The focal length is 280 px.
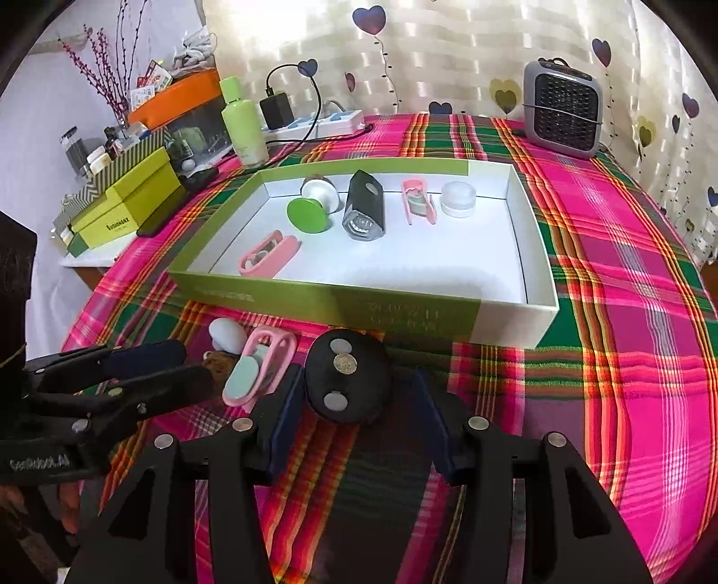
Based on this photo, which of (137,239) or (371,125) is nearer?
(137,239)

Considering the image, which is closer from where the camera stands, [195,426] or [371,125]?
[195,426]

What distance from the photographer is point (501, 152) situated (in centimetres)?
27.5

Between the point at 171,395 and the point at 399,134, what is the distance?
408 millimetres

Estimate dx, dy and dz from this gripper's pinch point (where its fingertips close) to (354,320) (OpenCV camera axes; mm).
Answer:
(-3, -26, 14)

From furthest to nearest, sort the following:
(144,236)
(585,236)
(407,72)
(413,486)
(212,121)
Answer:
(212,121) > (407,72) > (144,236) > (585,236) > (413,486)

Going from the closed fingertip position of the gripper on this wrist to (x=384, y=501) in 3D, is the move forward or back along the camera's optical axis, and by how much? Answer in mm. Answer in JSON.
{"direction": "back", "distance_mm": 35}

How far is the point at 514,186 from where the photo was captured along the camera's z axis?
17.3cm

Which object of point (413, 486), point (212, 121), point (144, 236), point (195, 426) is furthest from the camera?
point (212, 121)

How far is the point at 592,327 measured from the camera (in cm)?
11.8

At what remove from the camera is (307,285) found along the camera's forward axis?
0.130 m

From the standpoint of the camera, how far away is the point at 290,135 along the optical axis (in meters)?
0.402

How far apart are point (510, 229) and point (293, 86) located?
574 mm

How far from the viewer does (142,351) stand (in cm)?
12.9

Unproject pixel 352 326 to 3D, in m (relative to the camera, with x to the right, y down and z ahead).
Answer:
(-0.002, 0.014, 0.149)

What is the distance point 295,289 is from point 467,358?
0.092m

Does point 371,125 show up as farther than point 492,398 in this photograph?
Yes

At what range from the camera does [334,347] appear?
0.118m

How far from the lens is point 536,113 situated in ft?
0.793

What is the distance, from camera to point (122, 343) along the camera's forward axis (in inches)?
7.23

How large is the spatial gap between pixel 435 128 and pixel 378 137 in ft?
0.309

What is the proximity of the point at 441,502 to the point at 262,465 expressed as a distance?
76mm

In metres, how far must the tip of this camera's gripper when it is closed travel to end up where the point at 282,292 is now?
0.059

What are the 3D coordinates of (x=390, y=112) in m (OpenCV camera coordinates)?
(0.067, -0.380, 0.461)

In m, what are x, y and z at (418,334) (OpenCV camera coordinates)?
(0.031, 0.017, 0.137)

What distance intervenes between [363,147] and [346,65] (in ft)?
0.906

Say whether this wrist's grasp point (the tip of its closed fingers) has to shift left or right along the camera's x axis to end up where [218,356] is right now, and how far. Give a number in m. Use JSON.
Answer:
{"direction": "left", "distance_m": 0.075}
